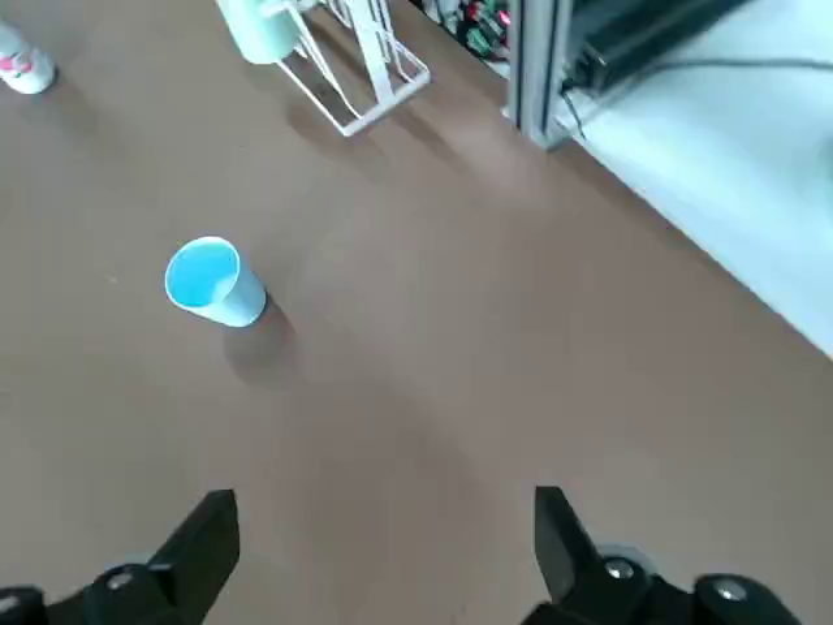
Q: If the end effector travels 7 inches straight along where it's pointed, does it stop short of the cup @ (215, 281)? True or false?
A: True.
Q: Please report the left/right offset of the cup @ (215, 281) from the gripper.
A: 8.2 inches to the left.
